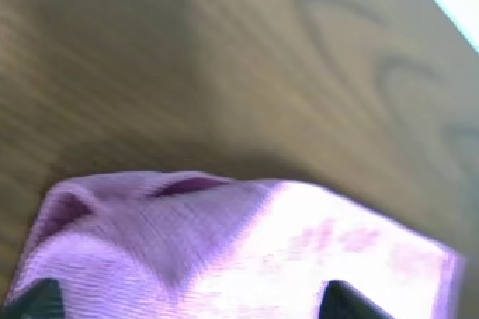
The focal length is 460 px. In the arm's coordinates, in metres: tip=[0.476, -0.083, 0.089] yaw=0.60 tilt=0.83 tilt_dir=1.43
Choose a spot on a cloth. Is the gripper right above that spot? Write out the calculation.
Cloth: at (191, 257)
Spot straight below the gripper: (53, 260)
Offset right in the picture ≈ 0.042 m
Offset up in the picture ≈ 0.000 m
Picture right, in the arm's axes = (cos(yaw), sin(yaw)) = (cos(0.60), sin(0.60)) = (0.825, 0.565)
Picture up, in the arm's axes = (-sin(yaw), cos(yaw)) = (-0.565, 0.825)
Move = offset right × picture right + offset up × picture up = 0.042 × (0.825, 0.565) + 0.000 × (-0.565, 0.825) = (0.035, 0.024) m
Goal = tip + move = (0.476, -0.083) + (0.035, 0.024) = (0.511, -0.059) m
Distance to move = √(0.035² + 0.024²) = 0.042 m
Lined up (within 0.02 m)? 0.042 ≥ 0.02, so no
